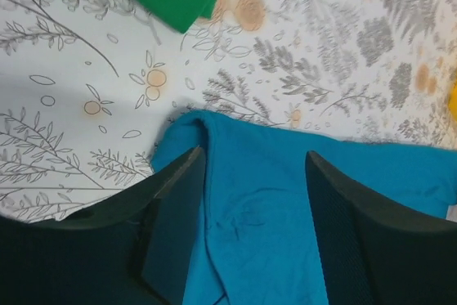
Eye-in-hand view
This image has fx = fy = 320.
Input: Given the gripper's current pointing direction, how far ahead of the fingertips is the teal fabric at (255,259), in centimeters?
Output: Approximately 0.6 cm.
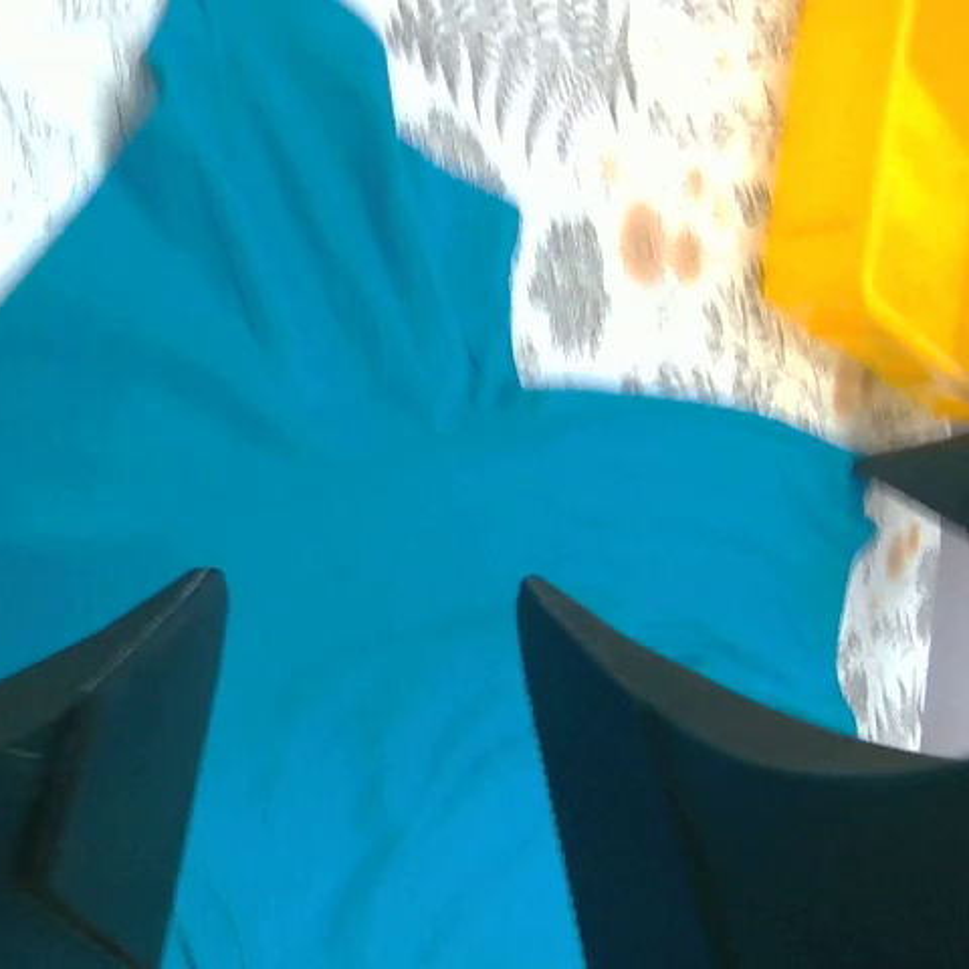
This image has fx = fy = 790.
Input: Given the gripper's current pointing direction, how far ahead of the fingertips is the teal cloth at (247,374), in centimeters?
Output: Approximately 10.4 cm.
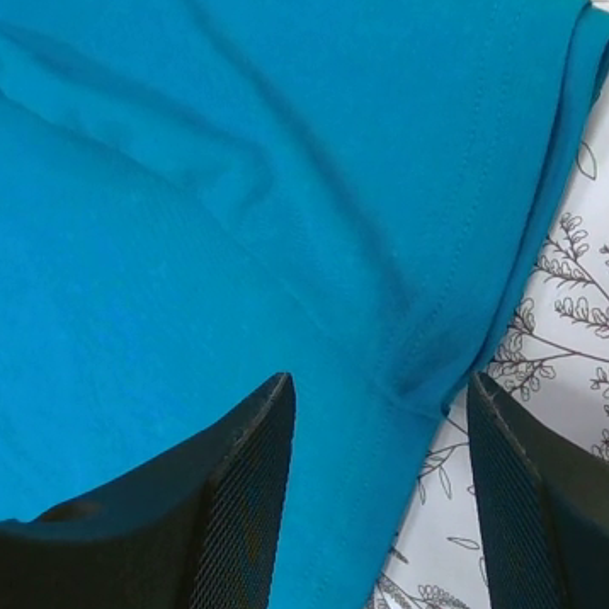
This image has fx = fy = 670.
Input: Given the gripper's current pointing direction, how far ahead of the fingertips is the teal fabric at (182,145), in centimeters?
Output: Approximately 9.1 cm.
